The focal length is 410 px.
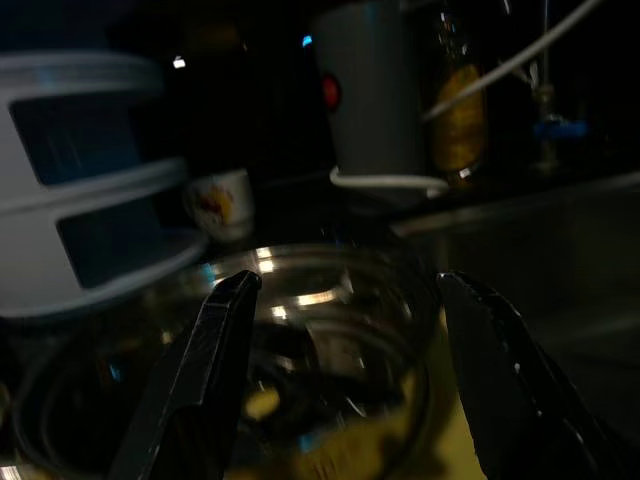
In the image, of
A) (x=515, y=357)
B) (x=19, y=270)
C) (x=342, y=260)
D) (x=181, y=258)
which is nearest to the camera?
(x=515, y=357)

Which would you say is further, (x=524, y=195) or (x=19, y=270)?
(x=524, y=195)

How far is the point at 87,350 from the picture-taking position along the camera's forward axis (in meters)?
0.189

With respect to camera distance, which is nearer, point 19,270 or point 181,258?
point 19,270

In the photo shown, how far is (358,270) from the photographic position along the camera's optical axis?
0.765ft

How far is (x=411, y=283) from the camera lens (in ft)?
0.701

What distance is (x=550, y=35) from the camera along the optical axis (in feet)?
1.466

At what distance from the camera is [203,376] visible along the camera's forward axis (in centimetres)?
7.0

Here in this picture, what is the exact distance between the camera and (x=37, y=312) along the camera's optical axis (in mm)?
374

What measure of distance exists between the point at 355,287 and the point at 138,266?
0.298 metres

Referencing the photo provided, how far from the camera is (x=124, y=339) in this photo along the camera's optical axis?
0.666 ft

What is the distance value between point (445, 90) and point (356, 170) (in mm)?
180

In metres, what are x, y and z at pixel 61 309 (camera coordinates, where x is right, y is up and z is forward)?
(-0.243, -0.068, 0.373)

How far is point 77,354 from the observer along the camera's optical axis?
183 mm

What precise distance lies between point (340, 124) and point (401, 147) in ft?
0.261

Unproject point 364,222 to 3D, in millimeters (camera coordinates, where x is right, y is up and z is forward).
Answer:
(50, 17, 512)

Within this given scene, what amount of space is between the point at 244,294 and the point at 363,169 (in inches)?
16.89
